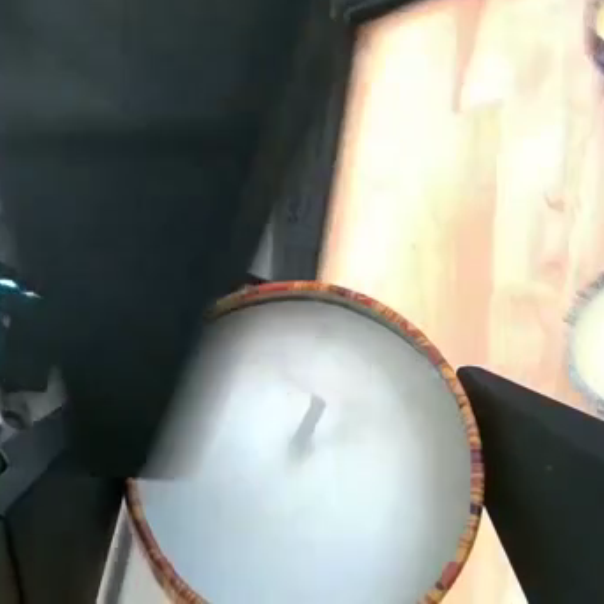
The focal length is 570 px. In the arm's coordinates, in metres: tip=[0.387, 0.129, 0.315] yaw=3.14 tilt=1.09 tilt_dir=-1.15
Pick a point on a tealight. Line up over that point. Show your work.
Tealight: pixel (302, 442)
Where the gripper would land: (287, 392)
Error right in the picture ≈ 0.005 m
Error up in the picture ≈ -0.012 m
Picture right, in the arm's axes = (cos(yaw), sin(yaw)) = (cos(3.14), sin(3.14)) = (-1.000, 0.002)
Picture up, in the arm's axes = (-sin(yaw), cos(yaw)) = (-0.002, -1.000)
Move = error right × picture right + error up × picture up = 0.005 × (-1.000, 0.002) + (-0.012) × (-0.002, -1.000) = (-0.005, 0.012) m
Goal = tip + move = (0.387, 0.129) + (-0.005, 0.012) = (0.382, 0.141) m
Distance to move = √((-0.005)² + 0.012²) = 0.013 m
Lined up before moving (within 0.02 m)? 0.013 < 0.02, so yes
